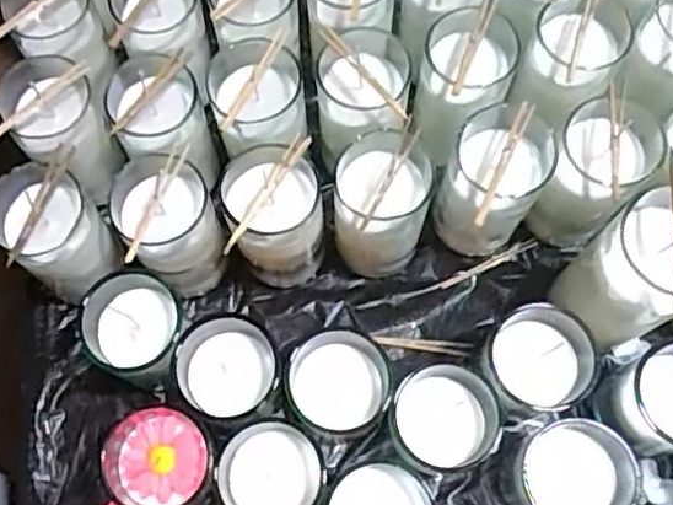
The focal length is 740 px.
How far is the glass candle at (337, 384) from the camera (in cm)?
53.6
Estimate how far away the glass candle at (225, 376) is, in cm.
53.1
